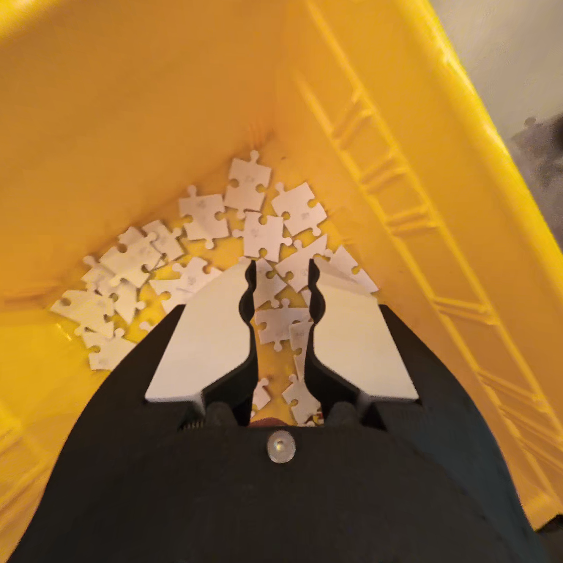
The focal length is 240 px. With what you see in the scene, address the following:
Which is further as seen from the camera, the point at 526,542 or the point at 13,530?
the point at 13,530

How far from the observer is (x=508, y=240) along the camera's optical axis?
2.83 inches

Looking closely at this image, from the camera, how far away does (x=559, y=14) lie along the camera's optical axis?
159 millimetres

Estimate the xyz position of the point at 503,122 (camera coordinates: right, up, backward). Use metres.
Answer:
(0.154, 0.110, -0.164)

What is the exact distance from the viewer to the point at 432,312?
4.95 inches

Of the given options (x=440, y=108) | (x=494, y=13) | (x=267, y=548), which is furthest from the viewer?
(x=494, y=13)

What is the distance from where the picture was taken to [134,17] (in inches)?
2.43

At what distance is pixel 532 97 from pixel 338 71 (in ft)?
0.596

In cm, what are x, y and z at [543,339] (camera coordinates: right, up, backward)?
(9.1, -2.0, -8.2)

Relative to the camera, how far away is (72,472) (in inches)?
1.94

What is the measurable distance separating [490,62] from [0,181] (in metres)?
0.271

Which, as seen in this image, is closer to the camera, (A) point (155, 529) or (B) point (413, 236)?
(A) point (155, 529)

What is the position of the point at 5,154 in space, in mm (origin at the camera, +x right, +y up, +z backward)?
(-82, 38, -71)

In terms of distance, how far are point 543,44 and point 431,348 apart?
0.721 feet

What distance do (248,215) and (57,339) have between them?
0.457 ft

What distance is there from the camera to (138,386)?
6.5cm

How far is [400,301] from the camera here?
0.147 meters

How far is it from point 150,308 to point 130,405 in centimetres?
10.6

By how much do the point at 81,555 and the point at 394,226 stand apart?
0.423 ft

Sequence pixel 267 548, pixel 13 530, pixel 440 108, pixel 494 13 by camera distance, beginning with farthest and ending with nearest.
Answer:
pixel 494 13 → pixel 13 530 → pixel 440 108 → pixel 267 548

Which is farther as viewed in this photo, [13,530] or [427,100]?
[13,530]

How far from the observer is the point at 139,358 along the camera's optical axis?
0.237 ft

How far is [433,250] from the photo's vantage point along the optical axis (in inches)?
3.89
